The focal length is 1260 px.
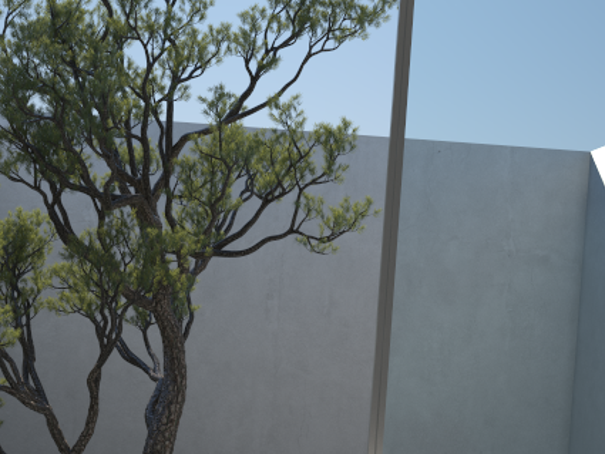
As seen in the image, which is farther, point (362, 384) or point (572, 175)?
point (362, 384)

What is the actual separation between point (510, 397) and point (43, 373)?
20.3 feet

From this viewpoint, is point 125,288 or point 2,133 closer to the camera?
point 2,133

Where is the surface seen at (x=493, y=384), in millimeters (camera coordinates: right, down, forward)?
(568, 474, 3796)

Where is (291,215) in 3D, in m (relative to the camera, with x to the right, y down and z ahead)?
(-0.09, -0.08, 9.68)

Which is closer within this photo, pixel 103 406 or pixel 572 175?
pixel 572 175

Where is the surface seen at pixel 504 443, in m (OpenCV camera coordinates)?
(0.60, 0.65, 3.79)

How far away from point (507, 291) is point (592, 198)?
376 millimetres

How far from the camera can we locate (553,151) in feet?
12.7

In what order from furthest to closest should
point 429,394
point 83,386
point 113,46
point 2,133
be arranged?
point 83,386, point 113,46, point 2,133, point 429,394

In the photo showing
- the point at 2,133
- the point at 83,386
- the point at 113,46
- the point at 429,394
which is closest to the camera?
the point at 429,394

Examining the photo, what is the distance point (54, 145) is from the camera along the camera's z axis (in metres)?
5.79

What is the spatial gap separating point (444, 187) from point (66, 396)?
20.1ft

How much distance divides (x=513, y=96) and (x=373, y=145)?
593cm

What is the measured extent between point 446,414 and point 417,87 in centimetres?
98

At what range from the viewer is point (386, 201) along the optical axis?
3.79 metres

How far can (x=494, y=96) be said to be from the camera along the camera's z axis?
12.7 feet

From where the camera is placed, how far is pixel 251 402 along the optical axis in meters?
9.54

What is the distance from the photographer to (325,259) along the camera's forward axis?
969 centimetres

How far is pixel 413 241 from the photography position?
12.5 feet

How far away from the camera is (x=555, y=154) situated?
387 centimetres

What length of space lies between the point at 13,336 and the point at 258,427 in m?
3.96

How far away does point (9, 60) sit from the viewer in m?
5.80
